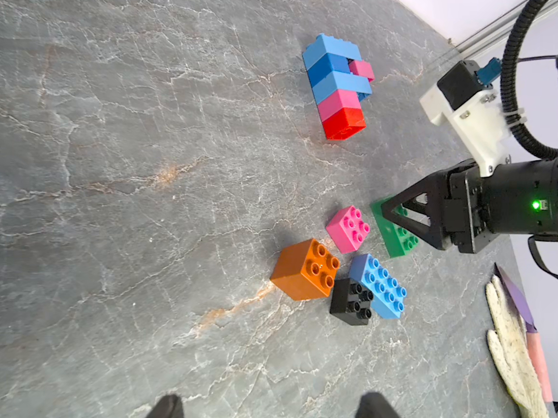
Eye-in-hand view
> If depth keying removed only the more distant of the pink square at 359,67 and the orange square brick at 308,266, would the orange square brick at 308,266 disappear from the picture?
No
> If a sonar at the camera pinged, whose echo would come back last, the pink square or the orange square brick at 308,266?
The pink square
